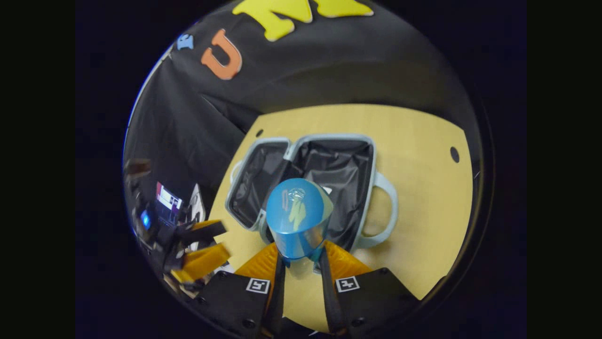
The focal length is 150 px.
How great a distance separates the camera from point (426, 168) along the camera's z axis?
0.28m

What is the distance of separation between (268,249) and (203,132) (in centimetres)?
93.6

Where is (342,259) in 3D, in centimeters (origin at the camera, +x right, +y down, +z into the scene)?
(3.1, 6.2, 9.6)

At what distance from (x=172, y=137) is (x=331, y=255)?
1.12 meters

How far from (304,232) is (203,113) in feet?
2.83

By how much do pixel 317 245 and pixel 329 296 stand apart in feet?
0.12

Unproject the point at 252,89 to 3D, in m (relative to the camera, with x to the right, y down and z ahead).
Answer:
(-0.208, -0.477, 0.545)

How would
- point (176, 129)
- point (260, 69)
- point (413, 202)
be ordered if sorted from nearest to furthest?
point (413, 202) < point (260, 69) < point (176, 129)

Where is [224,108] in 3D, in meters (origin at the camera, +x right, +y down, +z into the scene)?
(-0.375, -0.432, 0.625)

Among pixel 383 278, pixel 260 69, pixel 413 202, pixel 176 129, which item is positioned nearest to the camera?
pixel 383 278

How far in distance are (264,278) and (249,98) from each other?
0.77 m

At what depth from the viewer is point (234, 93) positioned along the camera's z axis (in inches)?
21.62

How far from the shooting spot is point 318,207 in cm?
7.2

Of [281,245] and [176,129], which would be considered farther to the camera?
[176,129]

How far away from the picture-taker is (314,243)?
3.19 inches

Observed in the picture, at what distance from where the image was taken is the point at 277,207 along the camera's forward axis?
7.5 cm

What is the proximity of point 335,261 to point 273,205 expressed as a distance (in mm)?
66

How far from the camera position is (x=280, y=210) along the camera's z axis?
7.3 centimetres

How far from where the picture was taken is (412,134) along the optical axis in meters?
0.33

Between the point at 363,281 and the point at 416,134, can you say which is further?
the point at 416,134

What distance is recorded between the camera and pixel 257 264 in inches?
3.60

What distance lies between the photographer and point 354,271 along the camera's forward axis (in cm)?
7.8

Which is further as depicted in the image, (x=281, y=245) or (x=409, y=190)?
(x=409, y=190)
